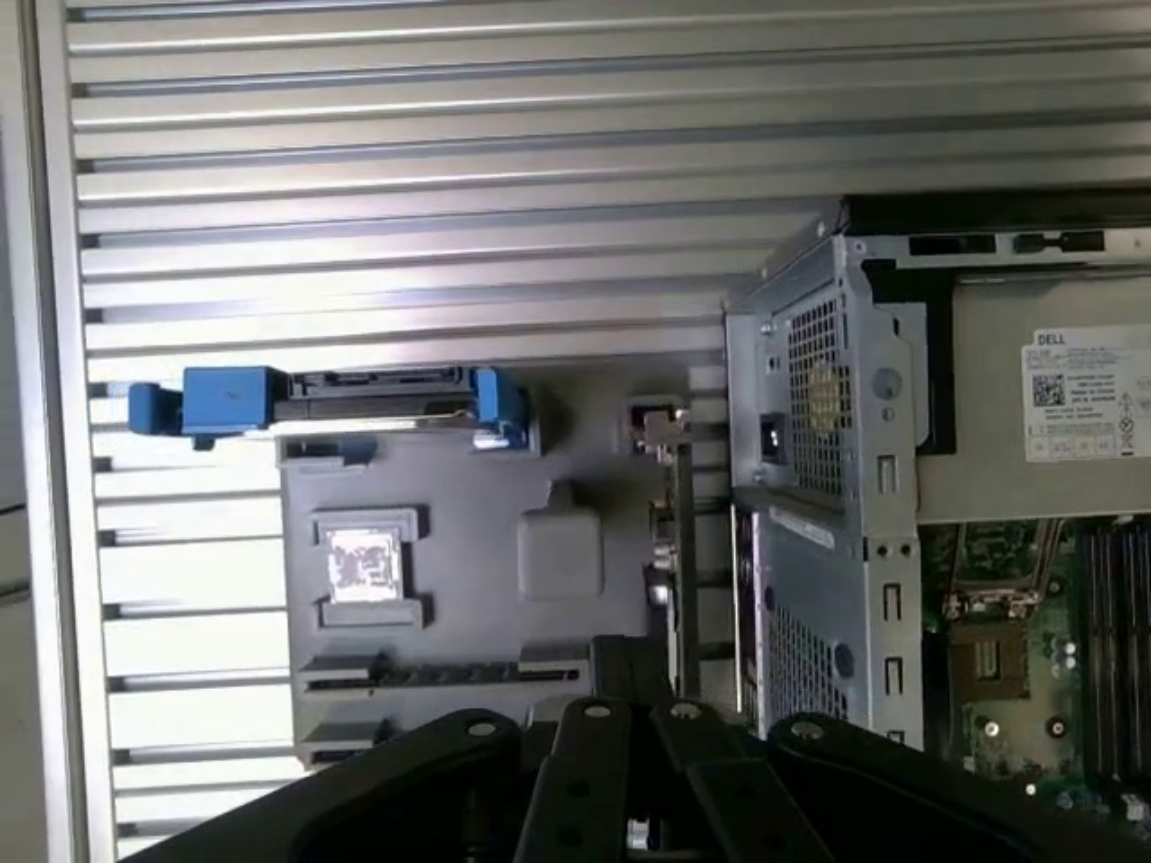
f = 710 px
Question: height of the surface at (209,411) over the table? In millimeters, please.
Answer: 156 mm

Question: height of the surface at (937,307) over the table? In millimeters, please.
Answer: 163 mm

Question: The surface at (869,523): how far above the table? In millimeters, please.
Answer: 165 mm

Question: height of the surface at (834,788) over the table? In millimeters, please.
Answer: 275 mm

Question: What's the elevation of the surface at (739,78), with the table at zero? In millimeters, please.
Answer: 0 mm

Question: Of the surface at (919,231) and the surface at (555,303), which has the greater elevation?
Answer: the surface at (919,231)

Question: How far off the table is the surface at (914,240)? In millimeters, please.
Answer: 161 mm

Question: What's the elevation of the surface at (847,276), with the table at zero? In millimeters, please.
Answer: 162 mm

